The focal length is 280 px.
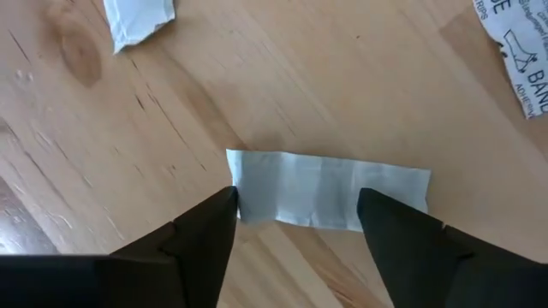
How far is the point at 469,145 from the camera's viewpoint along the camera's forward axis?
0.09 metres

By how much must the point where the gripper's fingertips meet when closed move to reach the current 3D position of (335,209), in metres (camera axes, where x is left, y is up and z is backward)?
(-0.010, 0.001, 0.014)

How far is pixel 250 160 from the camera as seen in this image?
0.10m

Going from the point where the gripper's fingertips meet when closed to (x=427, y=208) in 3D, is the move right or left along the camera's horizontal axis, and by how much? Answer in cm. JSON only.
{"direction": "right", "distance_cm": 4.1}

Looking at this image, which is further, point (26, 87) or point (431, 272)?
point (26, 87)

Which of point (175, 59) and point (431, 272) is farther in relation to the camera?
point (175, 59)

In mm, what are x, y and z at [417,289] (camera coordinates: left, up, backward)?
(-37, -35, -72)

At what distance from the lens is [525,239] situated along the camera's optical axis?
92mm

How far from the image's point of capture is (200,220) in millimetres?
76

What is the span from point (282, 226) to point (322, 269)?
0.069 ft

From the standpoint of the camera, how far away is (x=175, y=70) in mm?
96

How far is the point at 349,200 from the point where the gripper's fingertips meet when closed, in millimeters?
21

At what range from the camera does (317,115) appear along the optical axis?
94 millimetres

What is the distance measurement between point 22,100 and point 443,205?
0.16m

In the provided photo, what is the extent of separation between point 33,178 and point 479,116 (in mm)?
161

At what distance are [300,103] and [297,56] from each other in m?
0.02

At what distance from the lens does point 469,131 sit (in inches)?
3.55

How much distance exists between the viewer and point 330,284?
0.10 meters

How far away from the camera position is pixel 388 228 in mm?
84

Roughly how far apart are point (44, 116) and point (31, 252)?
54mm

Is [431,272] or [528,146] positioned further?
[528,146]

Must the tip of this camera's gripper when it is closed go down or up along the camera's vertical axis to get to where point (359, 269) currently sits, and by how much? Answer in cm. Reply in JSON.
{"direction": "down", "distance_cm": 2.1}

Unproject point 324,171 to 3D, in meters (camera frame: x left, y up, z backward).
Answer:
(-0.017, -0.005, -0.095)

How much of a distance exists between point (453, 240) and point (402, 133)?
39mm

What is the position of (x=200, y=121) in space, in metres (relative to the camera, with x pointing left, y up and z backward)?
(0.026, 0.012, -0.097)
